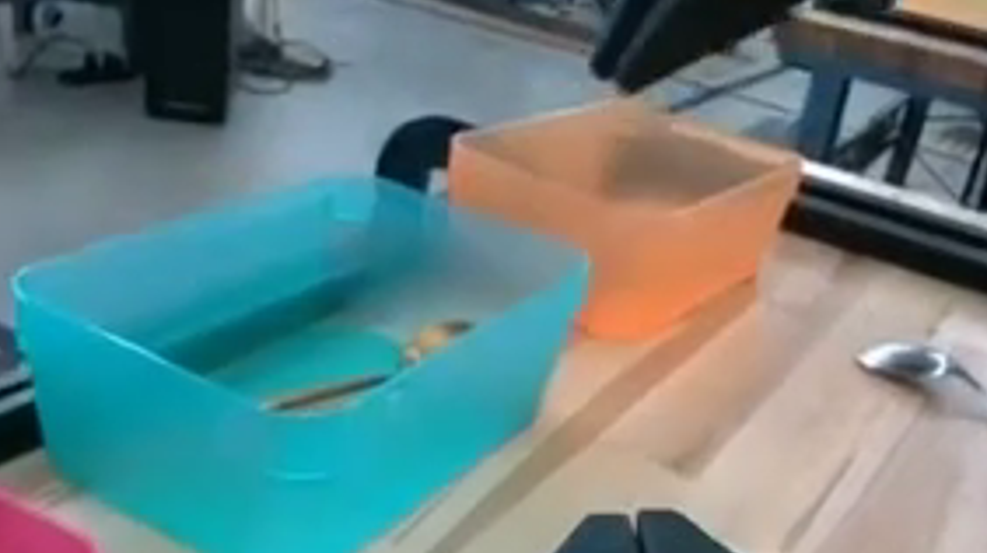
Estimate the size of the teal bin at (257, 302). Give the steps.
Real span ≈ 18.9 cm
Opposite edges: (52, 451), (576, 313)
Span in the image = √((576 − 52)² + (451 − 313)²) = 542 px
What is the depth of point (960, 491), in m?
0.47
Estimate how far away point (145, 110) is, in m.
3.62
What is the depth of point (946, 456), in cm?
49.1
